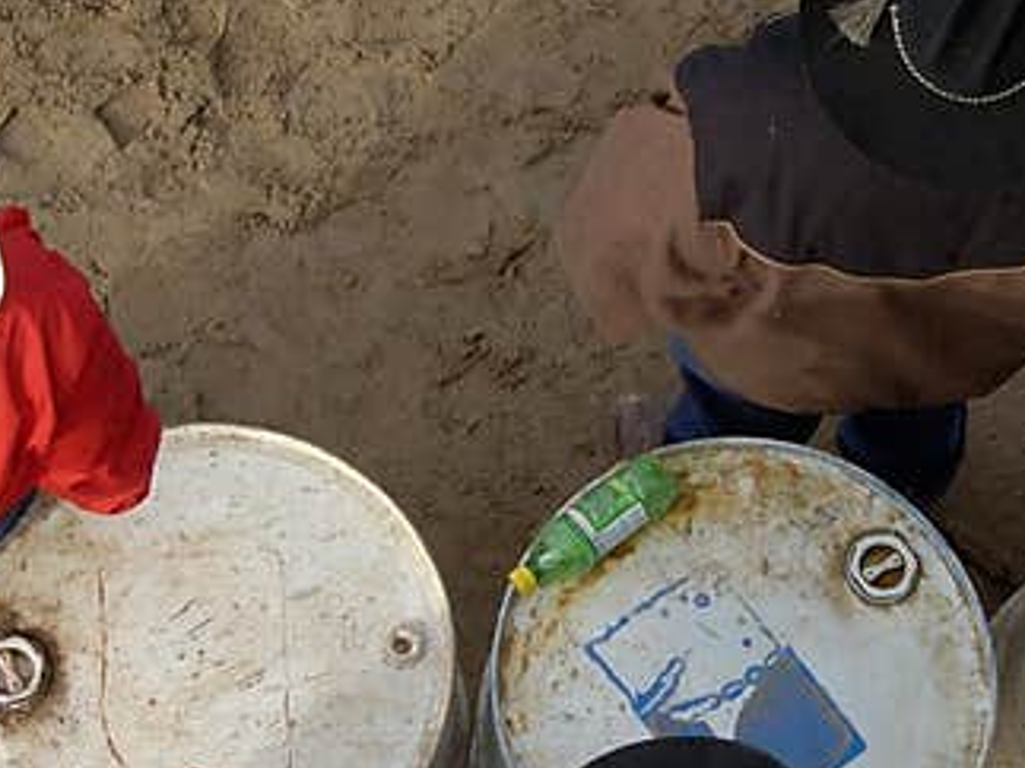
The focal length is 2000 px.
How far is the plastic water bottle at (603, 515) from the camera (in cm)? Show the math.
Edges: (510, 588), (670, 470)
Real size: about 31.2 cm
Apparent size = sqrt((670 - 510)^2 + (588 - 470)^2) = 199 px
Depth = focal length * real size / apparent size = 2000 * 31.2 / 199 = 313.6 cm
